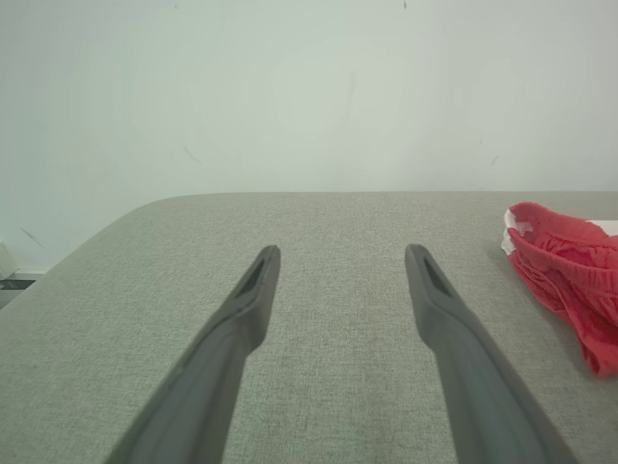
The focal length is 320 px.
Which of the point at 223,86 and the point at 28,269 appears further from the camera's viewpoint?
the point at 28,269

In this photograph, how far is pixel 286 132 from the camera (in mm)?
615

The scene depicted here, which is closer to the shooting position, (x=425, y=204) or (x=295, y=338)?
(x=295, y=338)

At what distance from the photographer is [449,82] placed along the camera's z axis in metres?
0.54

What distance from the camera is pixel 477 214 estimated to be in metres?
0.36

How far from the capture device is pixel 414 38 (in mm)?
514

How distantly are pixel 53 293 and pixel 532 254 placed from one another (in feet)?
1.48

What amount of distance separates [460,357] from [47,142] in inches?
34.40

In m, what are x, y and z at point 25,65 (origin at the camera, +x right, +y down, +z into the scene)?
(-0.539, -0.317, 0.620)

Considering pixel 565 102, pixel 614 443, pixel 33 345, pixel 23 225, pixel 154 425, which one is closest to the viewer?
pixel 154 425

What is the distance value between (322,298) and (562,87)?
59.0 centimetres

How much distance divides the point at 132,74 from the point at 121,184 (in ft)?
0.76

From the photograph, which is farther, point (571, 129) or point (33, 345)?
point (571, 129)

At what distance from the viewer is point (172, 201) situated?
0.52 meters

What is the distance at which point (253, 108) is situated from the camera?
60.3 centimetres

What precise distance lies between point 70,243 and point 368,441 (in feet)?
2.92

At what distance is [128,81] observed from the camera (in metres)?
0.61

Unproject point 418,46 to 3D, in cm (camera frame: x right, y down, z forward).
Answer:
(18.5, -31.5, 51.8)

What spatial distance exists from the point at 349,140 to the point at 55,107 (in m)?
0.59

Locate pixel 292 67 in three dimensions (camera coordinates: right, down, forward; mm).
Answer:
(-28, -290, 562)

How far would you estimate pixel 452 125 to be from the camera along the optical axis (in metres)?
0.56

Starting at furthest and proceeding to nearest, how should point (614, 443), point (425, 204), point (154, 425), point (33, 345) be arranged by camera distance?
point (425, 204)
point (33, 345)
point (614, 443)
point (154, 425)

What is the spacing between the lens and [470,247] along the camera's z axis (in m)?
0.30
